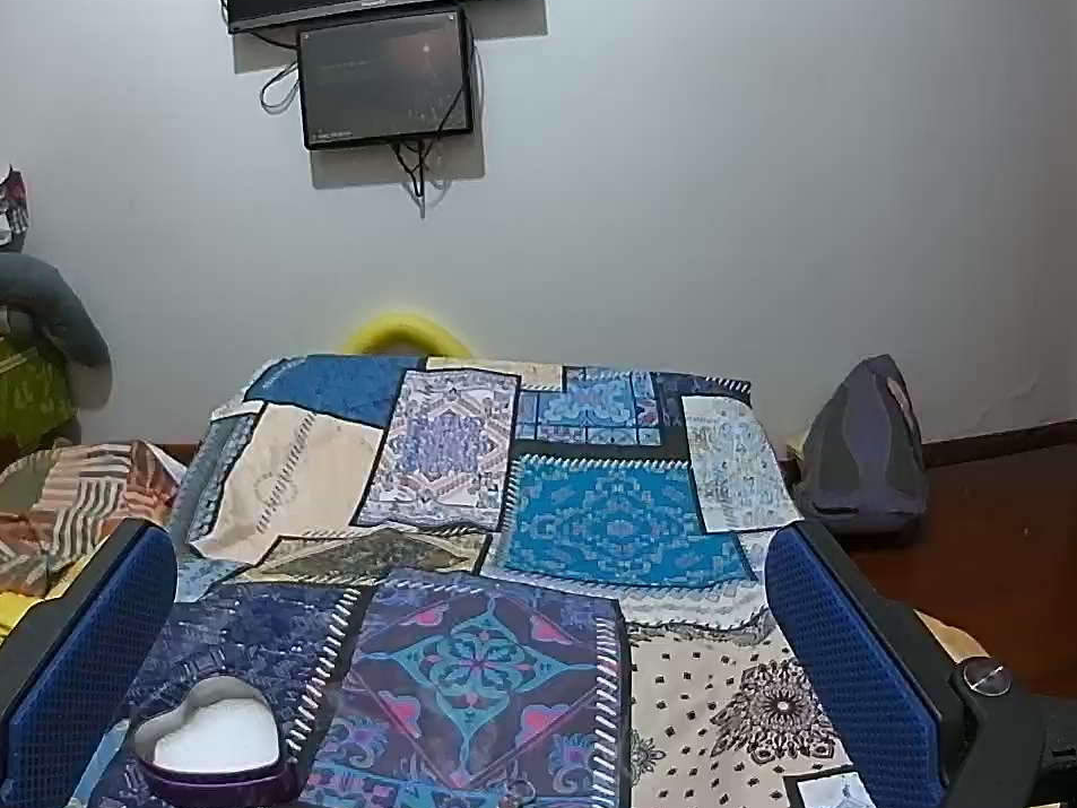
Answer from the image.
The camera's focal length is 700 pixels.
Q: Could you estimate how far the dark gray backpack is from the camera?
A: 54.2 inches.
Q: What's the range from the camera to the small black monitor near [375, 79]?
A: 58.4 inches.
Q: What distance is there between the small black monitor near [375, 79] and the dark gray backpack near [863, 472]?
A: 55.7 inches.
